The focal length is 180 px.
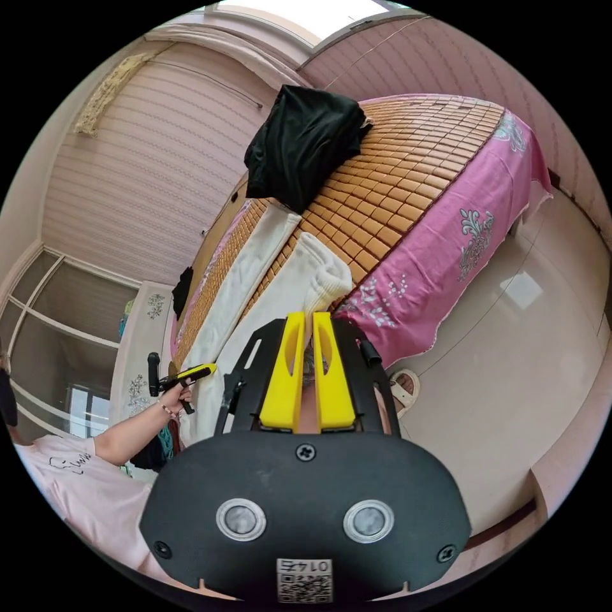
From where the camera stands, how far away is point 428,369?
61.3 cm

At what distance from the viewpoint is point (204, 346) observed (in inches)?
26.26

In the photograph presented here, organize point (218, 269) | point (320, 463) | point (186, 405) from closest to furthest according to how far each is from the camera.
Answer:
point (320, 463) < point (186, 405) < point (218, 269)

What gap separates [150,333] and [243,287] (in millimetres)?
1726

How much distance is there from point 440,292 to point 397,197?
0.172 meters

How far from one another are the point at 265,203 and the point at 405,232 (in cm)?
66.9

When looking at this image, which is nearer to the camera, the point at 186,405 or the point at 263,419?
the point at 263,419

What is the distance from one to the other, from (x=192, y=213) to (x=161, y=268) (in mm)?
832

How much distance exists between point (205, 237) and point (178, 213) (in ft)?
1.430

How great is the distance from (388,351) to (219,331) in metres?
0.542

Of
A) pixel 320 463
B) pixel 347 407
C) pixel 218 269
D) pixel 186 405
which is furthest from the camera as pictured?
pixel 218 269

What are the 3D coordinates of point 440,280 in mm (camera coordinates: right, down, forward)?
(199, -49, 222)

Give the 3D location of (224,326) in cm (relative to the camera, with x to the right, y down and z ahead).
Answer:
(-28.0, 4.3, 56.6)

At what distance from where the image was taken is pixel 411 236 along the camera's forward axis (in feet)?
0.722

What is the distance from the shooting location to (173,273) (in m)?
1.948

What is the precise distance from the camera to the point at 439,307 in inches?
11.19

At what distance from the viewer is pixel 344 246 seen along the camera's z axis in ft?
0.994

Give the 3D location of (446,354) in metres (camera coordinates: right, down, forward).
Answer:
(0.555, 0.163, 0.578)

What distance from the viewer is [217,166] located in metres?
1.351

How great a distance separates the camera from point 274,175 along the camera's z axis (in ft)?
1.224

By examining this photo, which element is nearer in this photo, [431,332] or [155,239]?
[431,332]

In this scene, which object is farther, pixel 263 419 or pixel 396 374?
pixel 396 374

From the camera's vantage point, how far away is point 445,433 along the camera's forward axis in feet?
1.561
